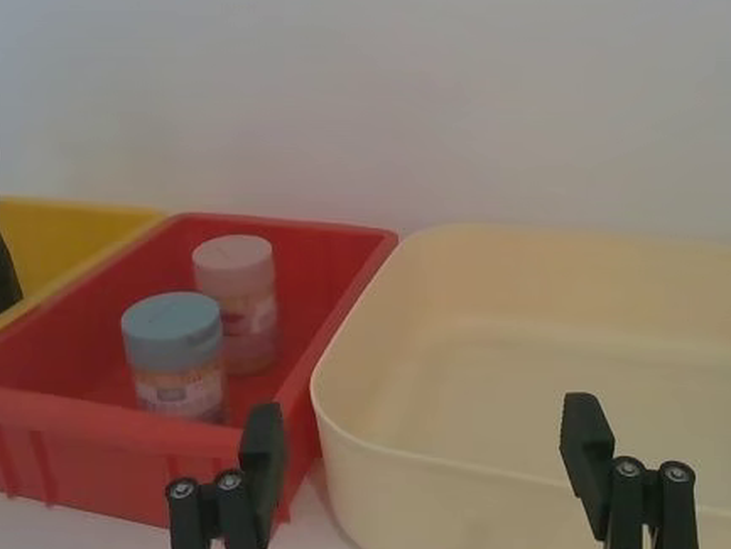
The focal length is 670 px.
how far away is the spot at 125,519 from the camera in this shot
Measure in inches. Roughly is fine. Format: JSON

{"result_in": 13}

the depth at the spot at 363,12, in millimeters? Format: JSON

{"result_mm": 493}

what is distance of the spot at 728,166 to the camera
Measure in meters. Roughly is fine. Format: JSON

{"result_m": 0.45}

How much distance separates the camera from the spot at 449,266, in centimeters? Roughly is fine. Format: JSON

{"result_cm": 48}

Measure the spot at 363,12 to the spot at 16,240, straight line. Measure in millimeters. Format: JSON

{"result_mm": 350}

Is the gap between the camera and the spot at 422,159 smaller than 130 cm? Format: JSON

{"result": true}

